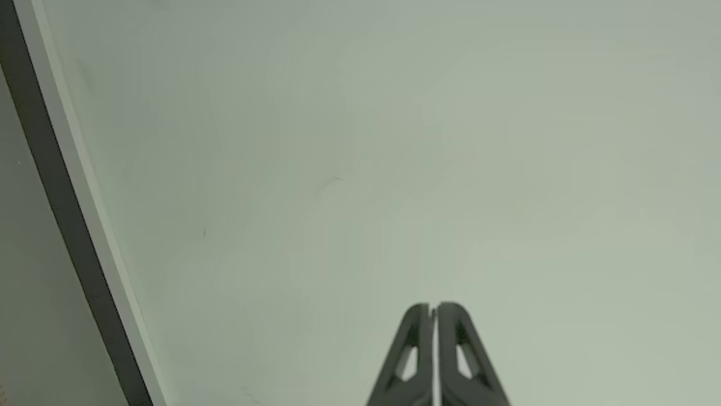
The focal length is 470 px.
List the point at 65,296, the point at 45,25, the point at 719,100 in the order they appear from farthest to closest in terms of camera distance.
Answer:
the point at 65,296 → the point at 45,25 → the point at 719,100

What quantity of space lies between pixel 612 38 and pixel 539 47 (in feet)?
0.26

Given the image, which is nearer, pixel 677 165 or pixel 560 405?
pixel 677 165

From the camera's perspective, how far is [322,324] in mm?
700

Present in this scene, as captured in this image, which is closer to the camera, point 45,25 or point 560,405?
point 45,25

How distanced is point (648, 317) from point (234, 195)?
606 mm

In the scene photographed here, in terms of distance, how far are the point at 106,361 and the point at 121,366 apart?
0.02 m

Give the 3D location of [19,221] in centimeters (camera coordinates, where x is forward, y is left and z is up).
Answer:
(63.3, 41.8, -2.6)

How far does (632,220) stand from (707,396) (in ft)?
1.16

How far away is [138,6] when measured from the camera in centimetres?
58.6

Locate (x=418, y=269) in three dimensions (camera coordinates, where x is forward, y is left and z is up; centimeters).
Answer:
(64.7, -8.1, -9.1)

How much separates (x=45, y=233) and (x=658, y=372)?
0.90 metres

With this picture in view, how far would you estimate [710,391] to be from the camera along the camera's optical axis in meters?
0.64

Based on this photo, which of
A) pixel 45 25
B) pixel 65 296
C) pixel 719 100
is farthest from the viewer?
pixel 65 296

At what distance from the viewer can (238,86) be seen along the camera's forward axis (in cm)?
59.9

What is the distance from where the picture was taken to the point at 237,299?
70.4cm

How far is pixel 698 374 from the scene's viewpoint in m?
0.64

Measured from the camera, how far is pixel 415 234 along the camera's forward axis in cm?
63.1

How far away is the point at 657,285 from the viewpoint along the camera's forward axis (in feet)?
1.99

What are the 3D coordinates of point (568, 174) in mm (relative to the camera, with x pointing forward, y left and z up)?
(576, -262, 38)

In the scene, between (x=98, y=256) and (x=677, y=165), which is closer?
(x=677, y=165)

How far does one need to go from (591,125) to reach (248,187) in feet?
1.42

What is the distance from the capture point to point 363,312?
26.89 inches
